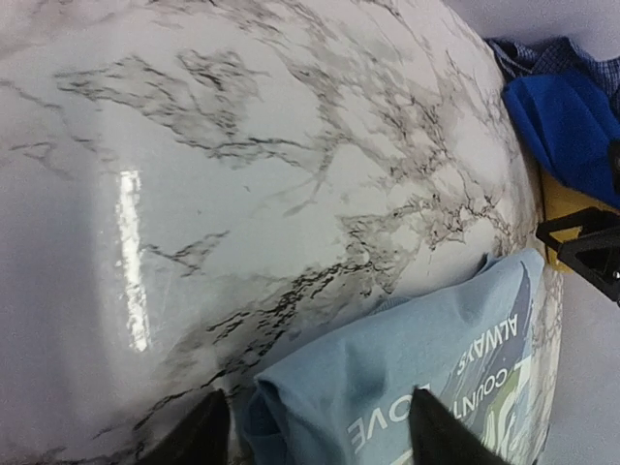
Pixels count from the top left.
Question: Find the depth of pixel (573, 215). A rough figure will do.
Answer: Looks like 26 centimetres.

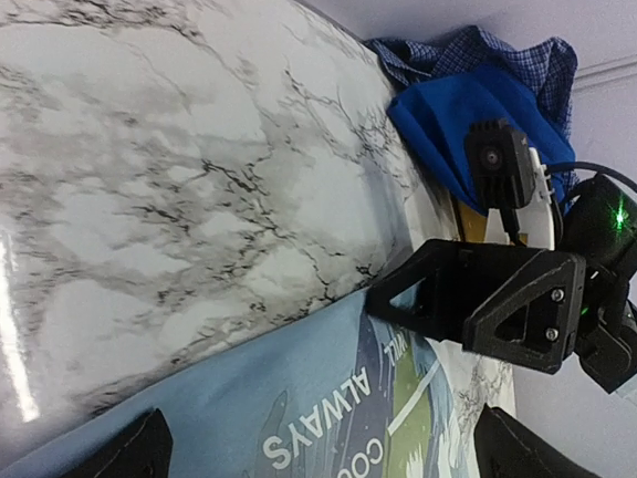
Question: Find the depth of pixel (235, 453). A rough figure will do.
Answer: Looks like 11 centimetres.

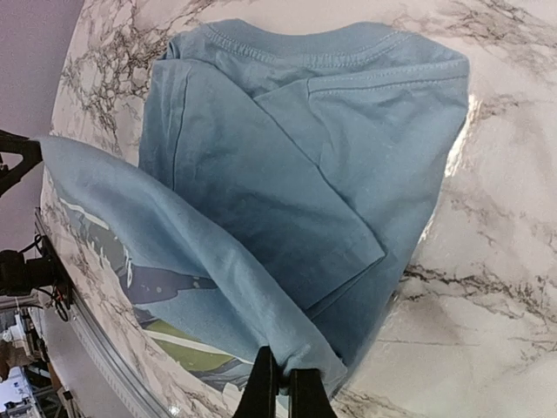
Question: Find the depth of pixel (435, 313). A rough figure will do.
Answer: Looks like 15 centimetres.

